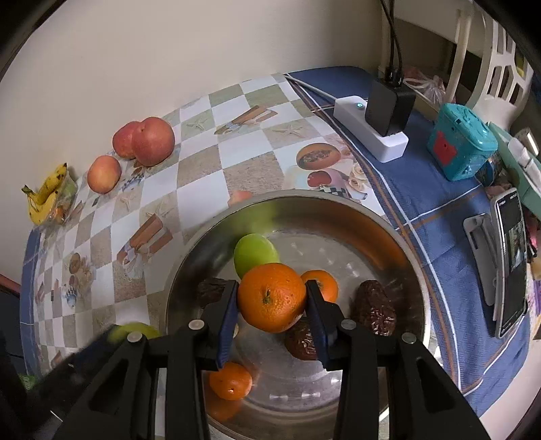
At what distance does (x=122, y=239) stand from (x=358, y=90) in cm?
46.7

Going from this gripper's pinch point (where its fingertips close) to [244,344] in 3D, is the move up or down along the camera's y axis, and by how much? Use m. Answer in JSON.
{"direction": "down", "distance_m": 0.066}

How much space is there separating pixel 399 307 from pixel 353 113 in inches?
9.32

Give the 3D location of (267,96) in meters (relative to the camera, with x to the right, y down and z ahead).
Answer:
(-0.004, -0.240, 0.310)

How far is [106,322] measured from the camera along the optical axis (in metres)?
0.201

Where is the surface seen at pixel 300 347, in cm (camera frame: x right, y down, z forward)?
(2.4, 8.6, 13.8)

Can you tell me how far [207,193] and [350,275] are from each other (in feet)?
0.592

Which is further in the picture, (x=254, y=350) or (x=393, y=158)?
(x=393, y=158)

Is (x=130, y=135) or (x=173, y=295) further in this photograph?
(x=130, y=135)

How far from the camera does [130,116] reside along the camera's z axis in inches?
12.94

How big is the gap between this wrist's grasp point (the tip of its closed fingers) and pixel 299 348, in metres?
0.056

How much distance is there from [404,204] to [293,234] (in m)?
0.125

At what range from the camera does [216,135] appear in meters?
0.292

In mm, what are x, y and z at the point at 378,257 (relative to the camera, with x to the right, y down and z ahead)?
(99, 22, 169)

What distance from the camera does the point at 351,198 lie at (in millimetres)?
205

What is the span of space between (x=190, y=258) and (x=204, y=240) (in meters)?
0.022

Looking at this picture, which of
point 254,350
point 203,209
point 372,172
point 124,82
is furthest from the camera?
point 124,82

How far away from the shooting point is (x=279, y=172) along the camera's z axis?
0.228 m

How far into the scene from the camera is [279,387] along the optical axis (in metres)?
0.149

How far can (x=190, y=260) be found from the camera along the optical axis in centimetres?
18.5

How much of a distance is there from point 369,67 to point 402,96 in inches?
13.68

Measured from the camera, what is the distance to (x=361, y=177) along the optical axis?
0.208 meters

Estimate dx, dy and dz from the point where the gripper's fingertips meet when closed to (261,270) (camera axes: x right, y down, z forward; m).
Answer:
(-0.006, -0.016, -0.020)

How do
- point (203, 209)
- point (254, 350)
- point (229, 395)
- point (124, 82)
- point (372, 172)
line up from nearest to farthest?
point (229, 395), point (254, 350), point (372, 172), point (203, 209), point (124, 82)

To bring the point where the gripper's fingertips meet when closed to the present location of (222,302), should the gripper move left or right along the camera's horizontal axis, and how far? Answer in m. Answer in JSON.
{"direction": "left", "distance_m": 0.024}

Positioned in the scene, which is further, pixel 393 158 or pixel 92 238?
pixel 92 238

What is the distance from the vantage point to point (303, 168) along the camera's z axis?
224 millimetres
